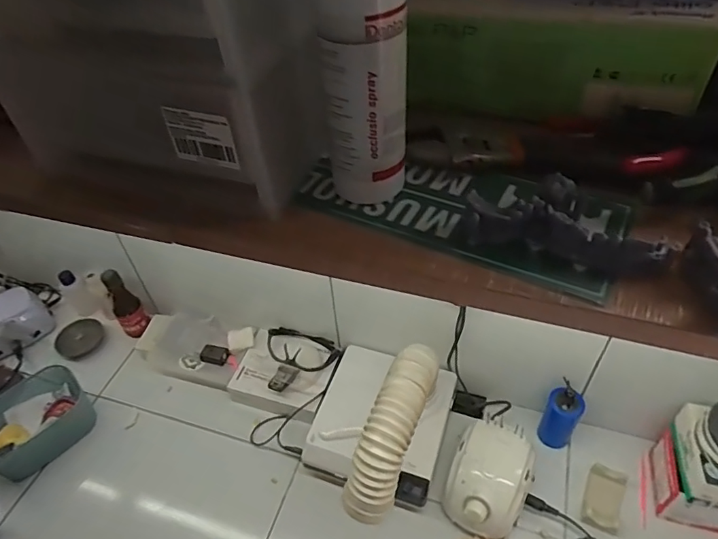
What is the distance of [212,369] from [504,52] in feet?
2.320

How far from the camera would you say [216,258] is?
89.8 centimetres

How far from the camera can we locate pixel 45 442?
0.743m

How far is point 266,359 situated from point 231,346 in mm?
64

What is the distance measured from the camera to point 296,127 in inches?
12.70

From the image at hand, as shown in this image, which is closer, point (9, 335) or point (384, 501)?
point (384, 501)

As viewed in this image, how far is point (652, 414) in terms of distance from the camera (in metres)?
0.829

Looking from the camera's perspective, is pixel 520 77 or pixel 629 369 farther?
pixel 629 369

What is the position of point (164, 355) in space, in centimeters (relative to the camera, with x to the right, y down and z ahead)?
(-34.1, 15.1, 88.2)

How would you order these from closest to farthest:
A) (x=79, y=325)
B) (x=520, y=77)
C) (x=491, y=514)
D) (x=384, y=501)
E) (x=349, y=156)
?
(x=349, y=156) < (x=520, y=77) < (x=384, y=501) < (x=491, y=514) < (x=79, y=325)

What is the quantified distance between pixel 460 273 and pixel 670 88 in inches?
7.91

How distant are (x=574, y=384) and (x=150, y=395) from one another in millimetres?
705

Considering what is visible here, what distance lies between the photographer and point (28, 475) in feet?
2.451

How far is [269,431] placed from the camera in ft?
2.693

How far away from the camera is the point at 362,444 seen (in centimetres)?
58.7

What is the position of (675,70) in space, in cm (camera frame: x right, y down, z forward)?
(20.9, -13.1, 33.1)

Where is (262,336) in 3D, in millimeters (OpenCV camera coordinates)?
(-173, 120, 900)

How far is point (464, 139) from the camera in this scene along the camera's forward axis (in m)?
0.354

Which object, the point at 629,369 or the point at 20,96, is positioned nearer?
the point at 20,96

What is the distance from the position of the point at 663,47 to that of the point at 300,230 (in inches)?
10.46

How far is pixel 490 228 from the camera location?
294 millimetres

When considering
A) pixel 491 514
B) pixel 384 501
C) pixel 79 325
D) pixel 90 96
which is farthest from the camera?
pixel 79 325

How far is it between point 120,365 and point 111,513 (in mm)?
240
